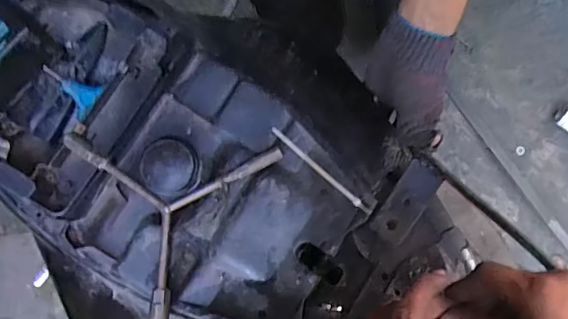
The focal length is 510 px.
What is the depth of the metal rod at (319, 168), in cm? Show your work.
Opposite edges: (271, 129), (371, 213)
Actual size: about 12.9 cm
Size in the image = sqrt((371 - 271)^2 + (213 - 129)^2) = 131 px
Depth = focal length * actual size / size in the image = 510 * 12.9 / 131 = 50.2 cm
